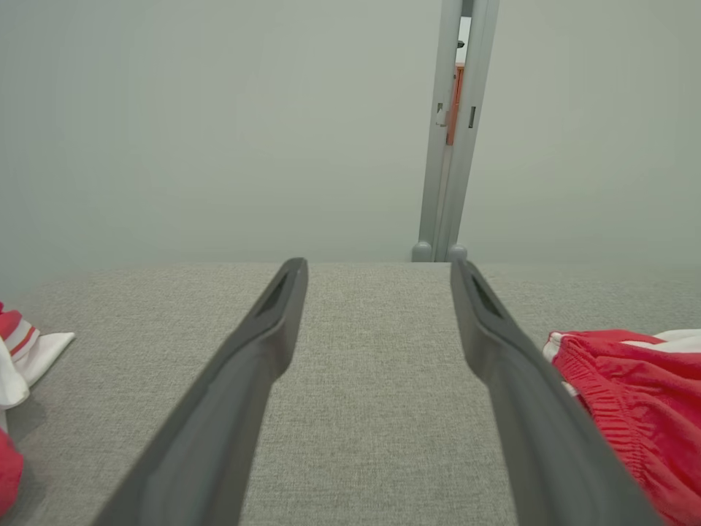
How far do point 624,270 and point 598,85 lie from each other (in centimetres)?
34.7

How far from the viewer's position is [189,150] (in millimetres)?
610

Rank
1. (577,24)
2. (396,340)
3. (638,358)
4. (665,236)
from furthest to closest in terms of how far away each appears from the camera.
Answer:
(665,236), (577,24), (396,340), (638,358)

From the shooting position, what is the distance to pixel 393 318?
301 mm

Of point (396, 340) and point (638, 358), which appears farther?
point (396, 340)

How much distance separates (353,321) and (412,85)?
0.438 meters

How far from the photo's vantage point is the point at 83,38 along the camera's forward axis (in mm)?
521

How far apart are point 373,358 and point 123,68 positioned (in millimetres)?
593

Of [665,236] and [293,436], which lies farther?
[665,236]

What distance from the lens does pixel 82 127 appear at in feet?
1.925

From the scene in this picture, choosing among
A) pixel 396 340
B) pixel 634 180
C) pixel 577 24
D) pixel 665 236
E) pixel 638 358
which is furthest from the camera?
pixel 665 236

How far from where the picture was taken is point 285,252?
0.711m

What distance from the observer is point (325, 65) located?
1.792ft

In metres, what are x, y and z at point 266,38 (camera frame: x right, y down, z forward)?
(-0.127, -0.339, 0.527)

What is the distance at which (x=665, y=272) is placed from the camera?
1.271 ft

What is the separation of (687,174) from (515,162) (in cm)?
34.3

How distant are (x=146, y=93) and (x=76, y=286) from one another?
1.166 feet

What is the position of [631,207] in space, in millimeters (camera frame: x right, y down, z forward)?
(548, -107, 654)

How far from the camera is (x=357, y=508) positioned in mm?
177

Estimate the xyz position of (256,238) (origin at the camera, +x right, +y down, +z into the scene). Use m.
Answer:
(-0.181, -0.048, 0.696)

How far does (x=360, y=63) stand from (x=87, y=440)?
55.9cm

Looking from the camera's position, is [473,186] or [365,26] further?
[473,186]

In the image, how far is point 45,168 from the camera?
2.030 feet
